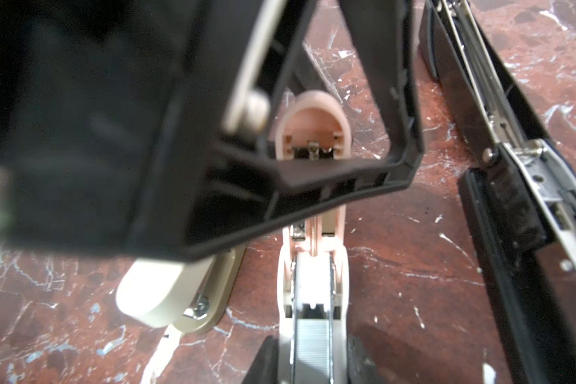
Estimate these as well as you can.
camera depth of the black stapler at (x=517, y=223): 9.2cm
end effector aim correction toward the black stapler at (x=517, y=223): 8.4cm right, 4.1cm up
